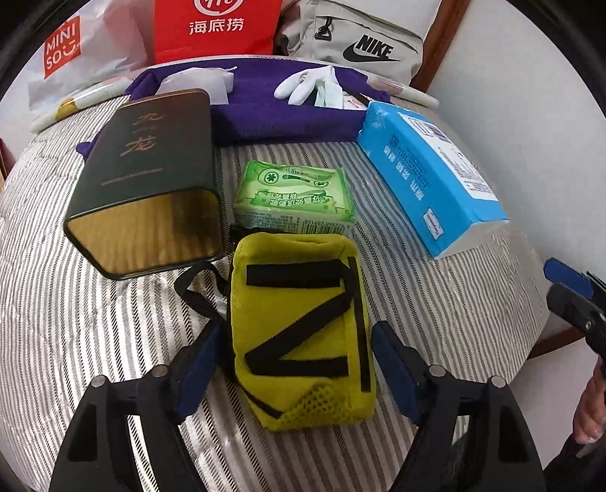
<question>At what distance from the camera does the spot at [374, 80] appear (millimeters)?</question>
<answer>375 mm</answer>
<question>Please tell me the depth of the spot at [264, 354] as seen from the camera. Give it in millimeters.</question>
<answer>97 mm</answer>
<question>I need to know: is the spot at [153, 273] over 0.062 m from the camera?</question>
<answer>yes</answer>
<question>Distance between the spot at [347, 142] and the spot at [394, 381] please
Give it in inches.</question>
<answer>9.3 in</answer>
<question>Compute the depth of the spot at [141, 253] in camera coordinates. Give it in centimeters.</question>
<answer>10.2 cm</answer>
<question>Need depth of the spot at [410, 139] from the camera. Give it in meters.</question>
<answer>0.168 m</answer>
